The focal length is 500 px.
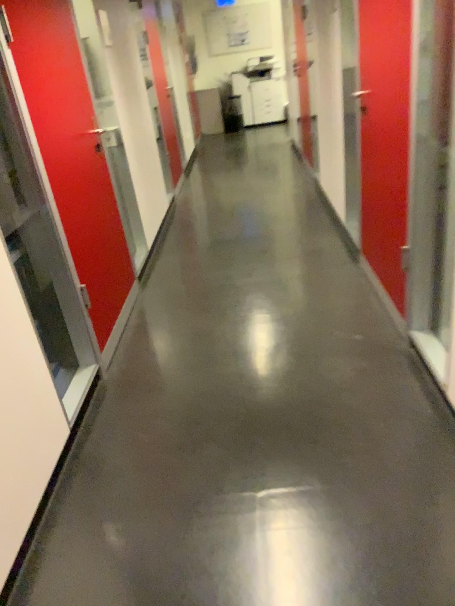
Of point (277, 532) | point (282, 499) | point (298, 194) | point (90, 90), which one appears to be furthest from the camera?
point (298, 194)

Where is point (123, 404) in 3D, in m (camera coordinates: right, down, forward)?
(-0.47, 0.50, 2.29)

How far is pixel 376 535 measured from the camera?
4.96 feet

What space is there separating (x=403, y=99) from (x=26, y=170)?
1580 millimetres

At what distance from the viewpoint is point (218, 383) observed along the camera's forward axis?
2.33 metres

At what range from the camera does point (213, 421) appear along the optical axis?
2094mm

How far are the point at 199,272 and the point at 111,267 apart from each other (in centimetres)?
91

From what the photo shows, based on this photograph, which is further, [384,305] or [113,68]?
[113,68]

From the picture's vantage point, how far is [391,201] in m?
2.49

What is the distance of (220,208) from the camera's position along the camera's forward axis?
481 centimetres

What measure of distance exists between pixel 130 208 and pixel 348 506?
95.3 inches

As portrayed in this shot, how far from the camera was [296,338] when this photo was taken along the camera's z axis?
2.58m

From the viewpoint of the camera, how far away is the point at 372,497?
164 cm

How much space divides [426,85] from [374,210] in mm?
1017

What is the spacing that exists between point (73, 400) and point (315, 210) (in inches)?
116

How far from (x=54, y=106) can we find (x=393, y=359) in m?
1.89

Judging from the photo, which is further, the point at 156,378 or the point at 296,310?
the point at 296,310

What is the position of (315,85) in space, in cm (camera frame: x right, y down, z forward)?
(82, -196, 462)

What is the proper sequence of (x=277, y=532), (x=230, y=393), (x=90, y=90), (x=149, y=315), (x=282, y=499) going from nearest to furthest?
(x=277, y=532) < (x=282, y=499) < (x=230, y=393) < (x=90, y=90) < (x=149, y=315)

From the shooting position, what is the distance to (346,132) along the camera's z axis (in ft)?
11.6

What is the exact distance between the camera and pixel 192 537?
5.24ft

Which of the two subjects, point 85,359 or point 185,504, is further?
point 85,359

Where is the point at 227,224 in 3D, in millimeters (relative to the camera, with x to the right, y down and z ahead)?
(10, -623, 4348)
